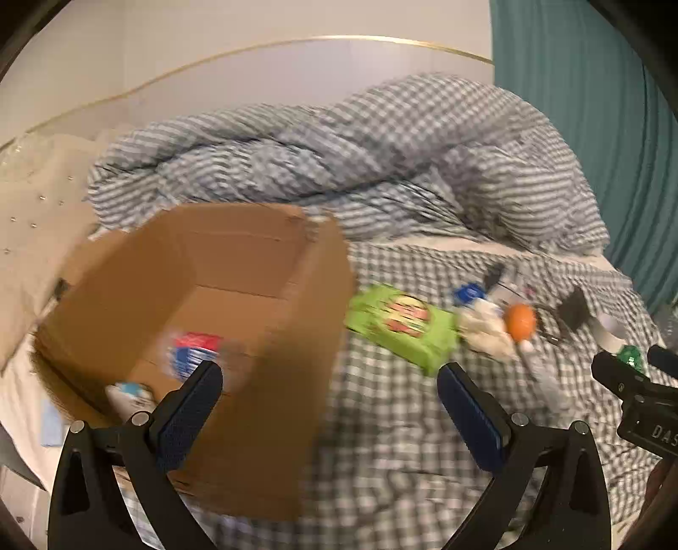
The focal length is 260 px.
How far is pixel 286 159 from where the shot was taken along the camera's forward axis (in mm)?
411

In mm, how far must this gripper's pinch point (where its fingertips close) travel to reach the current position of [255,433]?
66

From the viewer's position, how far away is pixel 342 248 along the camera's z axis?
0.928 ft

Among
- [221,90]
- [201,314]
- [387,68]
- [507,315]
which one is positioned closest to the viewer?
[507,315]

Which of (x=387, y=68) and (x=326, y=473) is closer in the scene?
(x=326, y=473)

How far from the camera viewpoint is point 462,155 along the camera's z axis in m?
0.383

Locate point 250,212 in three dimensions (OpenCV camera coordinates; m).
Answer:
(-0.096, -0.094, 0.298)

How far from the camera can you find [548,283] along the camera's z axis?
1.202 feet

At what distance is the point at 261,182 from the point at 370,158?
0.194 metres

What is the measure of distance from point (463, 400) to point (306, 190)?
43.1cm

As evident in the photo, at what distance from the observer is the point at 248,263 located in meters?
0.351

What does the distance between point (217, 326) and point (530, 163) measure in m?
0.620

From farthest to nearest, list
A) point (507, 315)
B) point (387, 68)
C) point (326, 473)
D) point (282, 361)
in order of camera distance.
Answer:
1. point (387, 68)
2. point (507, 315)
3. point (326, 473)
4. point (282, 361)

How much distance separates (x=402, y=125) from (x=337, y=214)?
205 mm

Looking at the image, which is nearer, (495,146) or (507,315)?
(507,315)

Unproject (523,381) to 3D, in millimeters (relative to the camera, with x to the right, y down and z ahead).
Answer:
(246, 118, 248)

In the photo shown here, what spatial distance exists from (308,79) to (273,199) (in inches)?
38.19

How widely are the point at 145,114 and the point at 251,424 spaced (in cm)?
179.9

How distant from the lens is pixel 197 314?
1.167 ft

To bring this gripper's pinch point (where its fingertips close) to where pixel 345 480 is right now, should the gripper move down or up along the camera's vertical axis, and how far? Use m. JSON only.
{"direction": "down", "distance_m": 0.143}

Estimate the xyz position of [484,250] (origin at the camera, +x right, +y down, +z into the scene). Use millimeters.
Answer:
(322, -80, 472)

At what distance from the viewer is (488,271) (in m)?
0.419

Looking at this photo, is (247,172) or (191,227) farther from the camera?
(247,172)

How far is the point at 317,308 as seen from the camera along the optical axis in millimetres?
217

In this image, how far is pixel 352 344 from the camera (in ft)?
1.036

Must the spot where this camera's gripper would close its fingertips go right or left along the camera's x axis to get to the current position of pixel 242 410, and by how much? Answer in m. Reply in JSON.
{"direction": "left", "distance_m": 0.046}

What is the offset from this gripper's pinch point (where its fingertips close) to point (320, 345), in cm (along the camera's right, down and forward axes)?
(-0.8, 1.5, 9.4)
